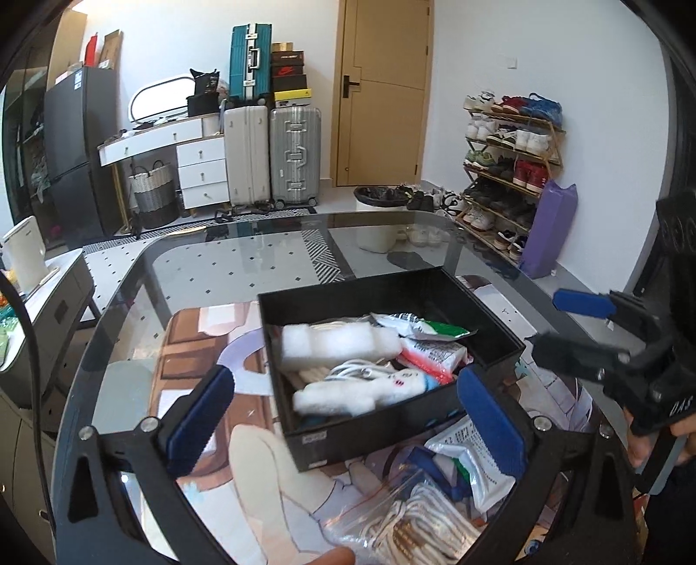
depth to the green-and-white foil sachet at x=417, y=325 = 21 cm
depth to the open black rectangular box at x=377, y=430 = 14 cm
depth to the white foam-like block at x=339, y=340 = 19 cm
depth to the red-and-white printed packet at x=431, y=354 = 20 cm
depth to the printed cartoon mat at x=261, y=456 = 16 cm
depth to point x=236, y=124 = 138 cm
